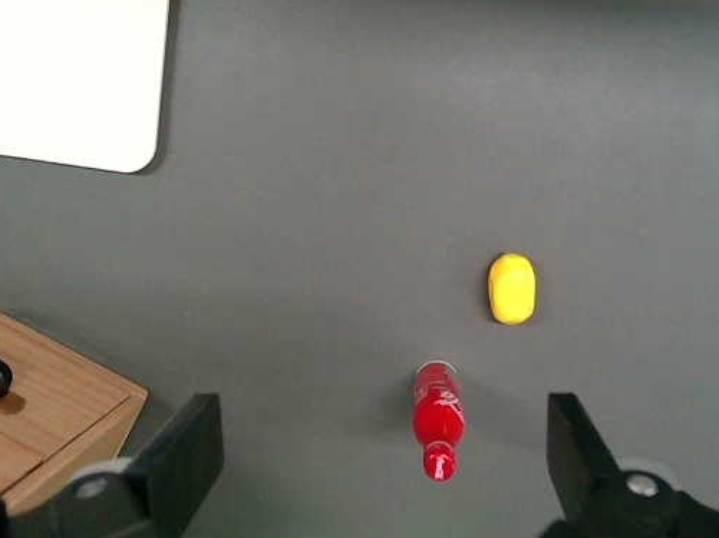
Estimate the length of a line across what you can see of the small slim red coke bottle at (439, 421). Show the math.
Real span ≈ 4.8 cm
Edges: (414, 421), (462, 421)
Apparent span = 462 - 414 = 48 px
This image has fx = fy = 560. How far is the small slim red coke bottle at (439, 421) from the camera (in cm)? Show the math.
Distance from the camera = focal length × real span / apparent span = 560 × 4.8 / 48 = 56.0 cm
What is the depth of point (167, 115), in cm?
63.1
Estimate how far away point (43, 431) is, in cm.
52.8
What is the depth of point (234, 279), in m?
0.652
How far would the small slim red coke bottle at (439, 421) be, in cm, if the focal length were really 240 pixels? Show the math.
Distance from the camera = focal length × real span / apparent span = 240 × 4.8 / 48 = 24.0 cm
